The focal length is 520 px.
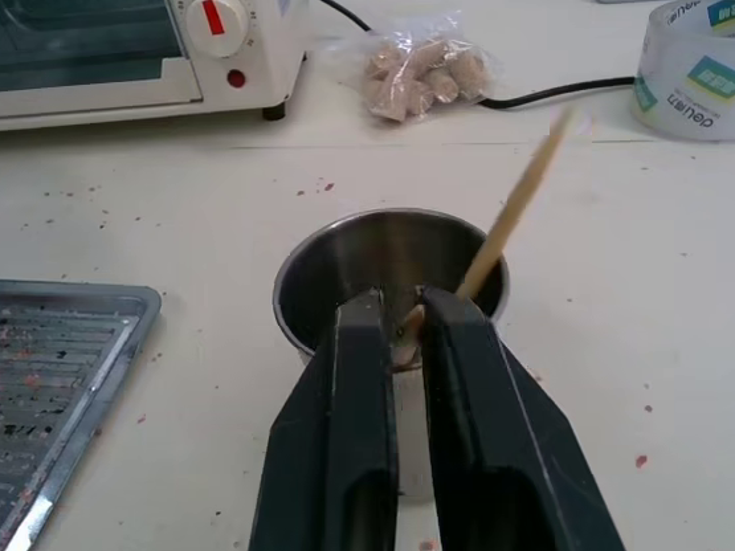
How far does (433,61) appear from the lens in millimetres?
406

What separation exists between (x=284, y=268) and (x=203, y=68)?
0.270 meters

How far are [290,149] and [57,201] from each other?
0.171m

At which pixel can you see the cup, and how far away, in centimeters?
[342, 264], 16.5 centimeters

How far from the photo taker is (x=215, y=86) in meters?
0.374

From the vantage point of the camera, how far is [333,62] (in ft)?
1.545

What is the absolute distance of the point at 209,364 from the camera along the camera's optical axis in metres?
0.248

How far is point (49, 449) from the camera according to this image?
0.209 m

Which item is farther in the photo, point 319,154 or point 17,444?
point 319,154

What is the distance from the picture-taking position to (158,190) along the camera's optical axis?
1.211ft

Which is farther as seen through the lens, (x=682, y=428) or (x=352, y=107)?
(x=352, y=107)

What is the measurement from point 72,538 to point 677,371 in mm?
247

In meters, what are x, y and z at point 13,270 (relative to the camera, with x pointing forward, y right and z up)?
(0.321, -0.218, 0.003)

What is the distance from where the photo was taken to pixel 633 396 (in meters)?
0.207

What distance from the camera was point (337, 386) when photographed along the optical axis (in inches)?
2.65

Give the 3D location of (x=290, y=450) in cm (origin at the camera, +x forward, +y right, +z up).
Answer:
(6.3, -0.9, -2.1)

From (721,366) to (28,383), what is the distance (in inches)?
11.93

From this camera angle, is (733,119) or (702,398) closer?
(702,398)

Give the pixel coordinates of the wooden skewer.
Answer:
(519, 207)
